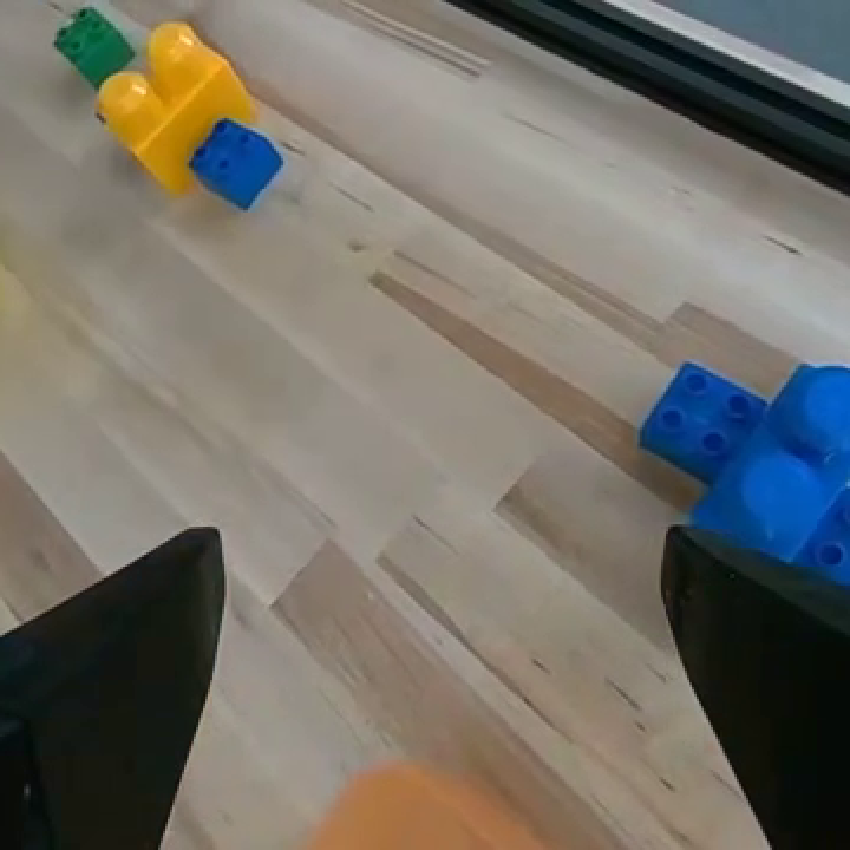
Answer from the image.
Question: Does the blue two-stud block @ (775, 452) lie within pixel columns 0 to width / 2?
Answer: no

Question: Does a leftward nudge carry the blue two-stud block @ (775, 452) away from the centre or toward the centre of the image?
Answer: toward the centre

